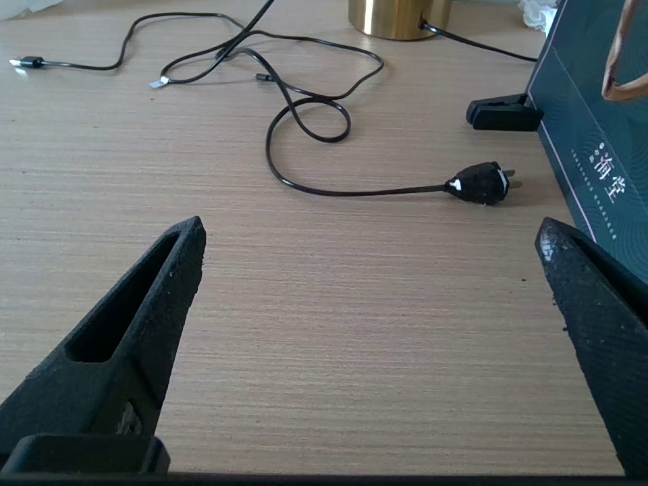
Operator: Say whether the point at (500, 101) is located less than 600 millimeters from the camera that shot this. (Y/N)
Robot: Y
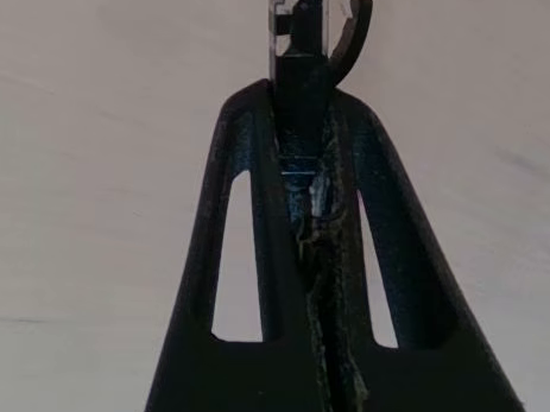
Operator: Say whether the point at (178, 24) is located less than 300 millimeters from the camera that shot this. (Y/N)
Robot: Y
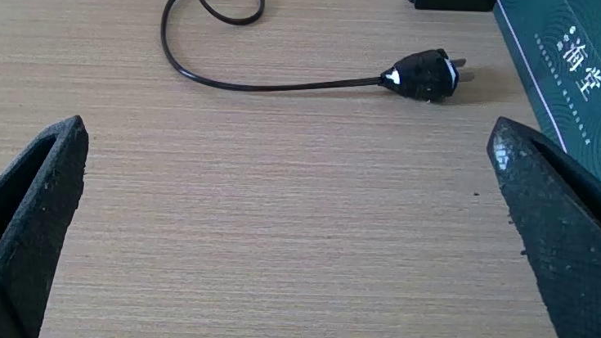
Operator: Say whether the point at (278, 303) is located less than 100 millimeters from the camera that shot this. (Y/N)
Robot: N
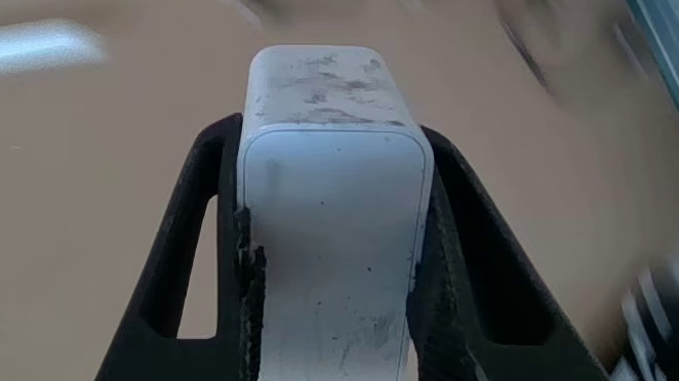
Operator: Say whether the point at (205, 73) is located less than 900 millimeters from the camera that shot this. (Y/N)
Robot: Y
